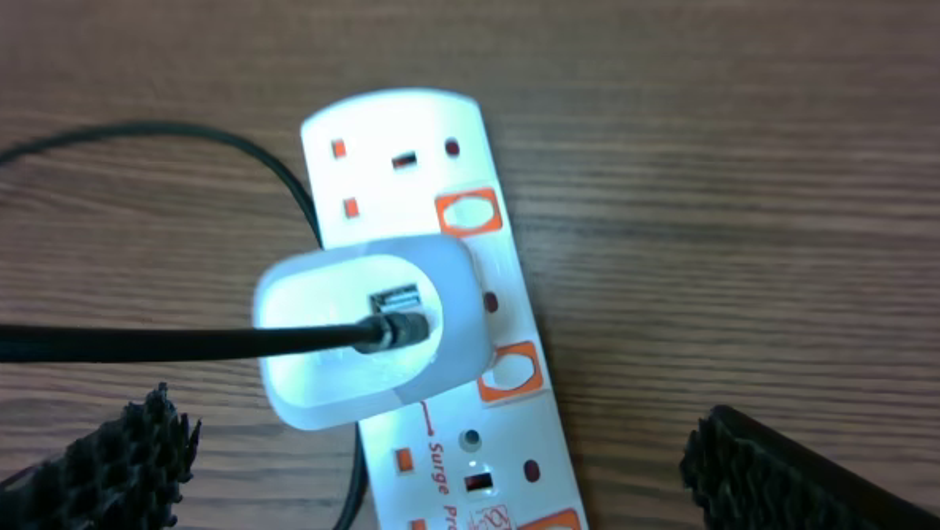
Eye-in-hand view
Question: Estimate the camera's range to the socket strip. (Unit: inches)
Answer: 6.5in

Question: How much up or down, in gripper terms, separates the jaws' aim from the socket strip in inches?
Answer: down: 2.3in

